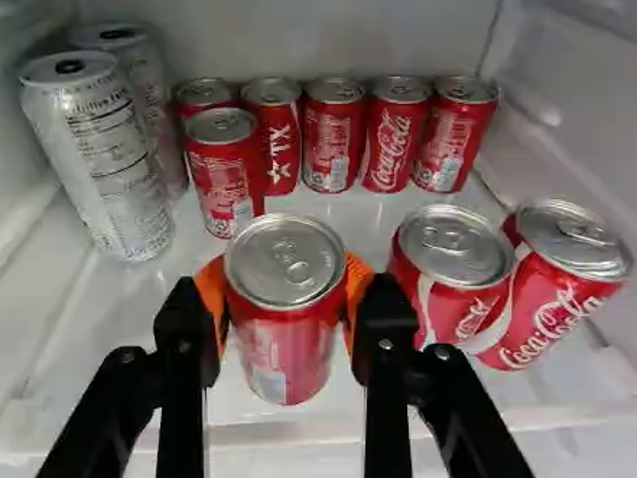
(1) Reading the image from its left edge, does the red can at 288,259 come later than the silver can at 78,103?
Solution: yes
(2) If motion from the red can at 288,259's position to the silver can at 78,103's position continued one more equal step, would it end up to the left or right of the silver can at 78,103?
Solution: left
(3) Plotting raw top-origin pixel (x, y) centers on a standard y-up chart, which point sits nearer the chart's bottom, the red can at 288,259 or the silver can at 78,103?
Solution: the silver can
